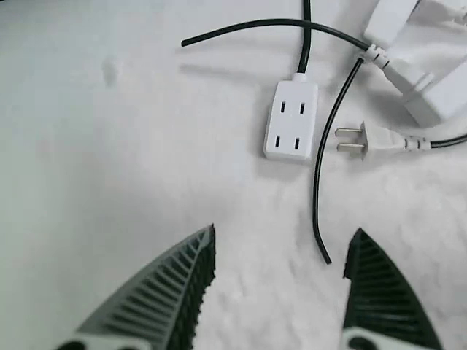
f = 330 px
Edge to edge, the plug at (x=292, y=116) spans 2.7 cm.
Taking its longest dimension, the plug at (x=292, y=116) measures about 5.9 cm.
